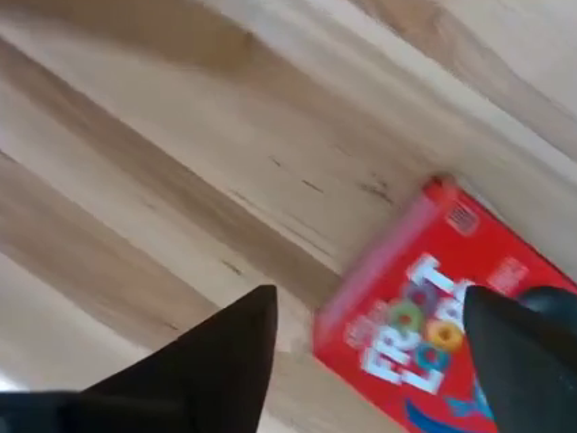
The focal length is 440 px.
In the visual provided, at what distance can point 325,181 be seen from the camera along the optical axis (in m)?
0.18

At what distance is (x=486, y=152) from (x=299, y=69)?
78 millimetres

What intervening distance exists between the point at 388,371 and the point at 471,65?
0.13 m

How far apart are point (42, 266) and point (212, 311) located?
3.43 inches

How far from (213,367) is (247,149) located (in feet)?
0.42

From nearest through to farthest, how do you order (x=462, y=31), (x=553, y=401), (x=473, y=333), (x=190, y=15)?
1. (x=553, y=401)
2. (x=473, y=333)
3. (x=462, y=31)
4. (x=190, y=15)

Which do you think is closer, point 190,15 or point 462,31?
point 462,31

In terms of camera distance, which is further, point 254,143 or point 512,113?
point 254,143

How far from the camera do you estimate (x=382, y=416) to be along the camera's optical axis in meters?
0.19

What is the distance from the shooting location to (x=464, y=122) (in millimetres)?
159

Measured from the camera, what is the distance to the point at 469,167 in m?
0.16

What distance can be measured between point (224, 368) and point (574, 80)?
15.4 cm

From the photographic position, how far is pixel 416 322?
178 mm

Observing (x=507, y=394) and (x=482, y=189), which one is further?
(x=482, y=189)

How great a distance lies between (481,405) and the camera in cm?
17.6

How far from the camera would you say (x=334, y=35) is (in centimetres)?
16.6

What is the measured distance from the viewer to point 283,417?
0.20 m

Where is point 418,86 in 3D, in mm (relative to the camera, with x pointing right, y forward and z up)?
(49, 162, 49)

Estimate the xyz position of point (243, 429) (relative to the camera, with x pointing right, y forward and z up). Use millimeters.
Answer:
(-8, 79, -38)

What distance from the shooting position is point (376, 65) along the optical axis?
16.4cm

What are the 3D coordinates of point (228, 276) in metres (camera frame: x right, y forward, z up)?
(-0.026, 0.197, -0.026)

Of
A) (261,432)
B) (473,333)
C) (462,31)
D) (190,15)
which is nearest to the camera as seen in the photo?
(473,333)
